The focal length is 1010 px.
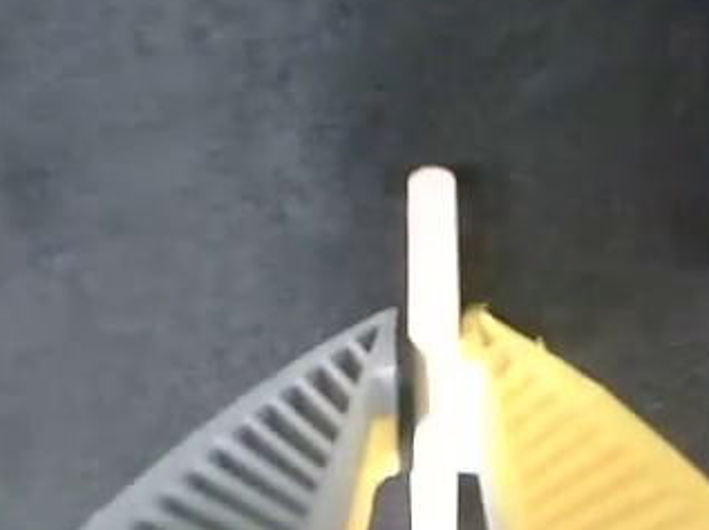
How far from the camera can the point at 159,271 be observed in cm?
12.3

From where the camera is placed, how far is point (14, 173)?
0.379 ft

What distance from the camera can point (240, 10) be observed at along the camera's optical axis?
0.100 metres

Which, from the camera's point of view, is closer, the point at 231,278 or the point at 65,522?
the point at 231,278

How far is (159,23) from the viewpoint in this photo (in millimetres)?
102

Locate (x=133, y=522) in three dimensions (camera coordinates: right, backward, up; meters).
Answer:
(-0.019, -0.095, -0.022)

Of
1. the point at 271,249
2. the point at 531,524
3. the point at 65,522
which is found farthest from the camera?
the point at 65,522

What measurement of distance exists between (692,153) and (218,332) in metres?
0.061

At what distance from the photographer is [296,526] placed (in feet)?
0.315

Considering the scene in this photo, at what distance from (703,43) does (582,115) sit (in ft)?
0.047

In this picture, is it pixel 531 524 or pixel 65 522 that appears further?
pixel 65 522

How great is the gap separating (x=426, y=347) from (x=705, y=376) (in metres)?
0.038

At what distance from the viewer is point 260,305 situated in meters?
0.126

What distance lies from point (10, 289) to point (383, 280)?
0.145 feet

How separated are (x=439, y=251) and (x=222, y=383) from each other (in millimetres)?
36

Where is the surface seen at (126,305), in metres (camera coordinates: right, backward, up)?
(-0.027, -0.127, -0.005)

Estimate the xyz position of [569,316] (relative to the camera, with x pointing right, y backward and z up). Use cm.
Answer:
(2.6, -12.4, -0.6)

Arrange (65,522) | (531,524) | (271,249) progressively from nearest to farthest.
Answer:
(531,524), (271,249), (65,522)

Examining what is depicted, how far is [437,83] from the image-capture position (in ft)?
0.341

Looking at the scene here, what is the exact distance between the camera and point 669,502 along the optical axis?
95 mm

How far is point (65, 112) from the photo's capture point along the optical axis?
0.360 feet

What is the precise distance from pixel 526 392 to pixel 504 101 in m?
0.032

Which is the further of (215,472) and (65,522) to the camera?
(65,522)
